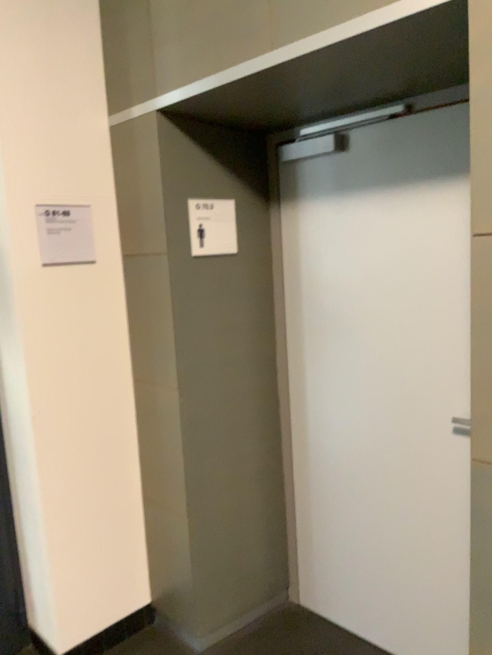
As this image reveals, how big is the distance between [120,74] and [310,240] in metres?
0.95

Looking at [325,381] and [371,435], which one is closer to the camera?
[371,435]

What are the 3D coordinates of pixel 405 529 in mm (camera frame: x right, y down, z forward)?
(587, 769, 2020)

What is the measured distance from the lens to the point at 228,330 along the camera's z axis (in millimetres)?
2180

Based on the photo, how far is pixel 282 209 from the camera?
224 centimetres

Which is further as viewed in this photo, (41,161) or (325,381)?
(325,381)

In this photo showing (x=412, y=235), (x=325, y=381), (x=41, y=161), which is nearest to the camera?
(x=412, y=235)

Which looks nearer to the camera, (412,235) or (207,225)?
(412,235)

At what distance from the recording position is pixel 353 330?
6.80 ft

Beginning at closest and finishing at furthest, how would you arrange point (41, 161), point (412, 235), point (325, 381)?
point (412, 235), point (41, 161), point (325, 381)

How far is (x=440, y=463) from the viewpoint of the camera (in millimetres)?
1873

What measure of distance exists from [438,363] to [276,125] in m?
1.06

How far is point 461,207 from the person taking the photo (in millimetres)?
1690

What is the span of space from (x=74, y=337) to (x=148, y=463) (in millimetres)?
627

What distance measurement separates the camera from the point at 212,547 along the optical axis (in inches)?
86.6

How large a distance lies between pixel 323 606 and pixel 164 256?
1631mm

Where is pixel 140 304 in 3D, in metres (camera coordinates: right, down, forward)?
(-0.42, -0.06, 2.22)

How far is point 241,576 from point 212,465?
0.52m

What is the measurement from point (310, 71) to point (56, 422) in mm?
1483

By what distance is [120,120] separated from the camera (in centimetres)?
209

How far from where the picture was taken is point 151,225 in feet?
6.80

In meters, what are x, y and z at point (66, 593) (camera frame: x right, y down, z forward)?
(-0.69, 1.06, 2.13)

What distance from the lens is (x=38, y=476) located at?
6.72 feet
